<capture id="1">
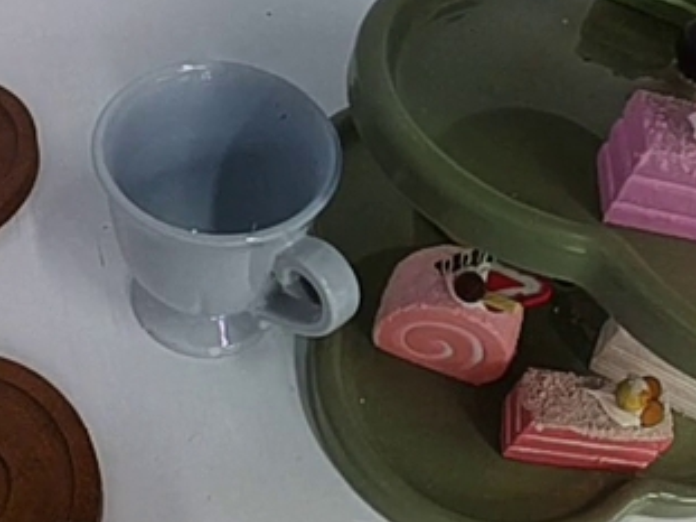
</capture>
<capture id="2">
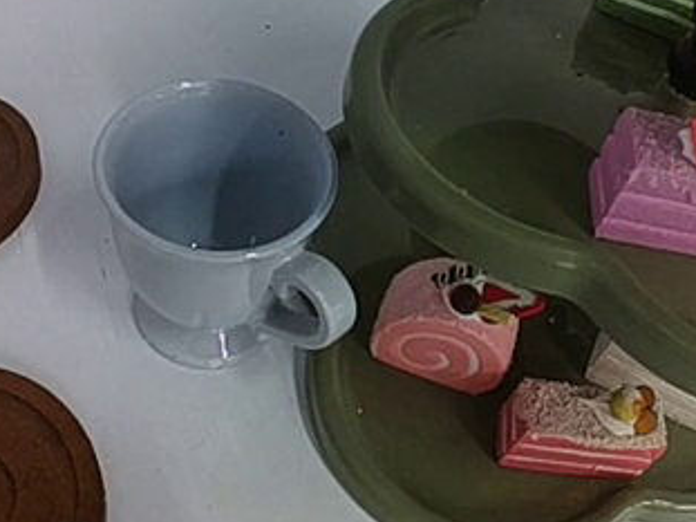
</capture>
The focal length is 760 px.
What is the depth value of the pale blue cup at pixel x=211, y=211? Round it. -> 32 cm
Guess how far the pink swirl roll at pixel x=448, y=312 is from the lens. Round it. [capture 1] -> 30 cm
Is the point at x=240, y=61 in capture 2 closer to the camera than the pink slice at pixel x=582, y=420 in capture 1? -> No
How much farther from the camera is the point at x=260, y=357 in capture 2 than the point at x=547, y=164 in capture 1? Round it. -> 10 cm
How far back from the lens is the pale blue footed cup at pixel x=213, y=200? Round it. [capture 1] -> 32 cm
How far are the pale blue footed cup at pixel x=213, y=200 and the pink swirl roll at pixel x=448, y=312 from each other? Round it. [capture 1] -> 11 cm
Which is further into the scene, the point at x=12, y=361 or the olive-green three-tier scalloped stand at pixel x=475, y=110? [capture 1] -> The point at x=12, y=361
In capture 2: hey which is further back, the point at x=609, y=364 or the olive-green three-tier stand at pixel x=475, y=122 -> The point at x=609, y=364
